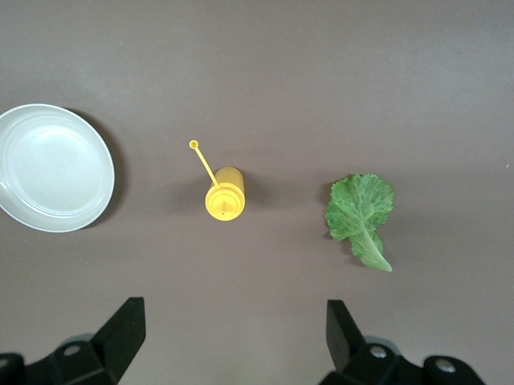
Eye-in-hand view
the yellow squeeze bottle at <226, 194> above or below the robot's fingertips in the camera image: above
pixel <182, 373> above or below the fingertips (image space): below
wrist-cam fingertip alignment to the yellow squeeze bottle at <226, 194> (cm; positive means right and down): [-2.6, -3.6]
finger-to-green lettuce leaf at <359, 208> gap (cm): 38.6
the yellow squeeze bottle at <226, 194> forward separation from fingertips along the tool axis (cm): 20.5
